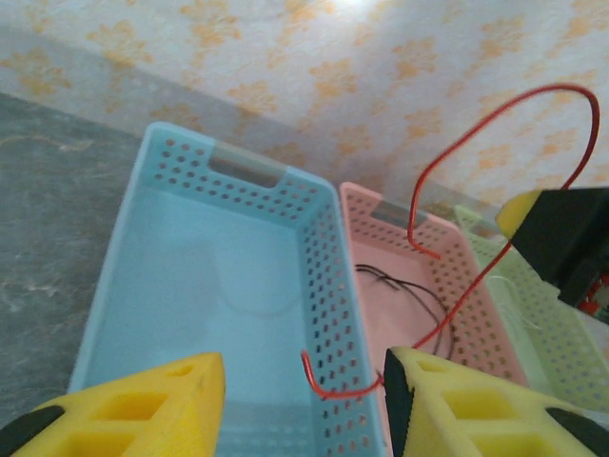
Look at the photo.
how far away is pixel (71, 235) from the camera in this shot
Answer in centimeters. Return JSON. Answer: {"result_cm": 33.4}
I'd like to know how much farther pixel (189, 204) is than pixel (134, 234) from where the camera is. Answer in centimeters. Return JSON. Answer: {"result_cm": 5.6}
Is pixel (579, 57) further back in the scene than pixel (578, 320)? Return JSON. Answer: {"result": false}
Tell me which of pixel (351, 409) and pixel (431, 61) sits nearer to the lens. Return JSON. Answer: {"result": "pixel (351, 409)"}
